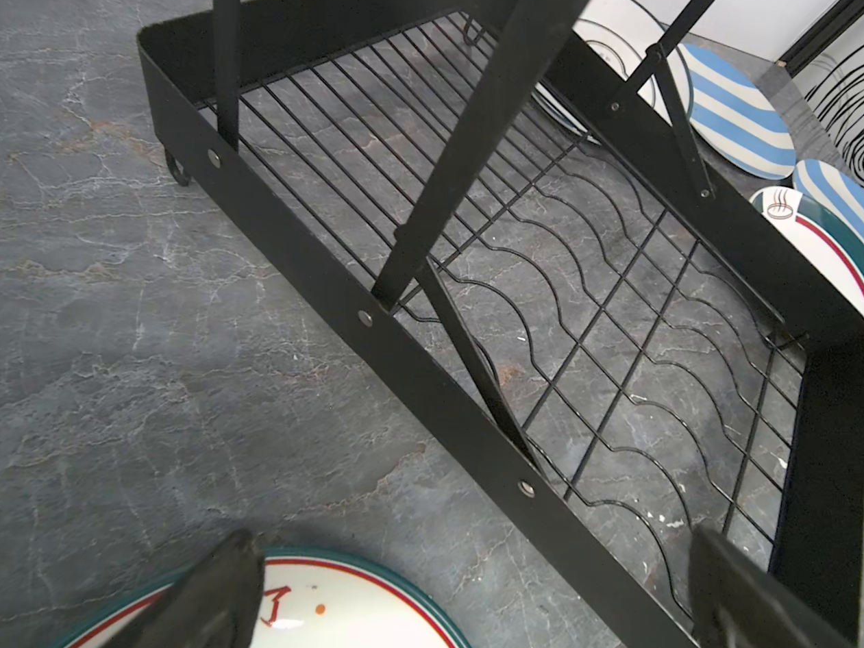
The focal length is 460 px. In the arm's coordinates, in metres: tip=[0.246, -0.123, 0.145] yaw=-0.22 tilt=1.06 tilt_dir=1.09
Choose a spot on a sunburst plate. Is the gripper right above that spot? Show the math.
Sunburst plate: at (364, 609)
Where the gripper would land: (357, 561)
Offset right in the picture ≈ 0.005 m
Offset up in the picture ≈ -0.015 m
Picture right, in the arm's axes = (cos(yaw), sin(yaw)) = (cos(-0.22), sin(-0.22)) = (0.976, -0.218)
Picture up, in the arm's axes = (-sin(yaw), cos(yaw)) = (0.218, 0.976)
Move = offset right × picture right + offset up × picture up = 0.005 × (0.976, -0.218) + (-0.015) × (0.218, 0.976) = (0.002, -0.016) m
Goal = tip + move = (0.246, -0.123) + (0.002, -0.016) = (0.248, -0.139) m
Length of the move = √(0.002² + (-0.016)²) = 0.016 m
Lined up (within 0.02 m)? 0.016 < 0.02, so yes
